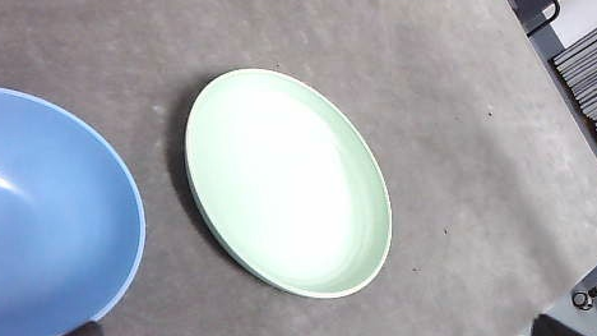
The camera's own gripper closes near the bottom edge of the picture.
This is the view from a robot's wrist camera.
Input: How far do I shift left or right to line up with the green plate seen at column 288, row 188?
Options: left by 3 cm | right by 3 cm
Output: left by 3 cm
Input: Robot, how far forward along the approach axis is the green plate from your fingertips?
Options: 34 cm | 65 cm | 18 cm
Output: 34 cm
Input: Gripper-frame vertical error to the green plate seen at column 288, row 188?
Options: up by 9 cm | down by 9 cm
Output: down by 9 cm
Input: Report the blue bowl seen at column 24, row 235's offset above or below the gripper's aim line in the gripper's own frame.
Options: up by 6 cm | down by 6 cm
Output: down by 6 cm
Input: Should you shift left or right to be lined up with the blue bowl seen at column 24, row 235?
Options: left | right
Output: left
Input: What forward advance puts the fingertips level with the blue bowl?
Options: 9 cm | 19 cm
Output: 19 cm
